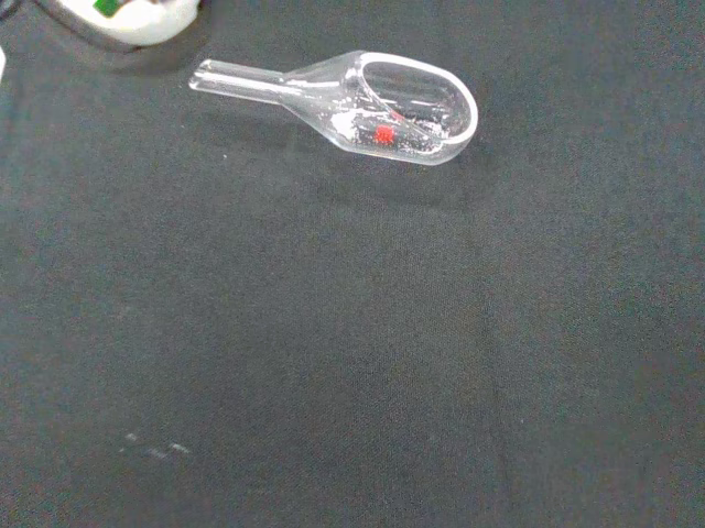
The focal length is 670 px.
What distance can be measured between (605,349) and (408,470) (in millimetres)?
80

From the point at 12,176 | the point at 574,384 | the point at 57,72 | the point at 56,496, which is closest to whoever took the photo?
the point at 56,496

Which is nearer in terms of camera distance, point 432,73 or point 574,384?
point 574,384

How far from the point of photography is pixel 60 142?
25.6 cm

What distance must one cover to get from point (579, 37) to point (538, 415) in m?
0.176

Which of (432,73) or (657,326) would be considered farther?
(432,73)

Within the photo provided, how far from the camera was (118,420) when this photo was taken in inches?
8.16

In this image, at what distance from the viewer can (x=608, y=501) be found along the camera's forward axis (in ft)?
0.676

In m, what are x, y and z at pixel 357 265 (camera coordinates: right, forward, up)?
(0.001, 0.239, 0.000)

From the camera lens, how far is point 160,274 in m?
0.232

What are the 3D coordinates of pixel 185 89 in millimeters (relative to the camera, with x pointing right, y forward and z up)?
(-68, 272, 71)

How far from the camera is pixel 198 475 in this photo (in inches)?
7.91

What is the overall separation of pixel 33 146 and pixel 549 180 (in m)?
0.196

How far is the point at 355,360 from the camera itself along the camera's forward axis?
22.2cm

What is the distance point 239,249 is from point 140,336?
4.5 cm

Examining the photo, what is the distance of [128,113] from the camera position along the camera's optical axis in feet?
0.868

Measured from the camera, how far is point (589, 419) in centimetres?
21.8

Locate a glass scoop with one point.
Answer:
[364,105]
